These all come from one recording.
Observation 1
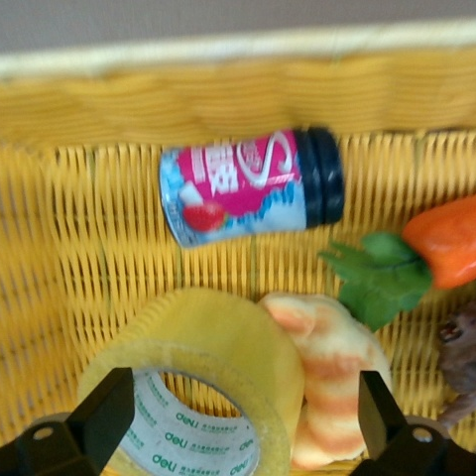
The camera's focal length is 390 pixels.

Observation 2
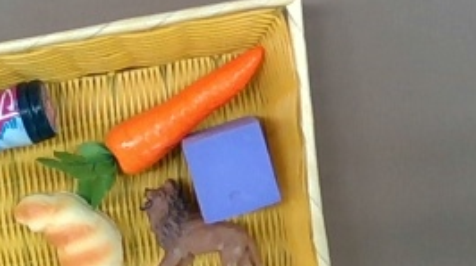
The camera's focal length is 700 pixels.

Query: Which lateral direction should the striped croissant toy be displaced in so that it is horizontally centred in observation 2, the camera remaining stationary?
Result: Right.
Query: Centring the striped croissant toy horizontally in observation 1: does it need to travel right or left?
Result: Left.
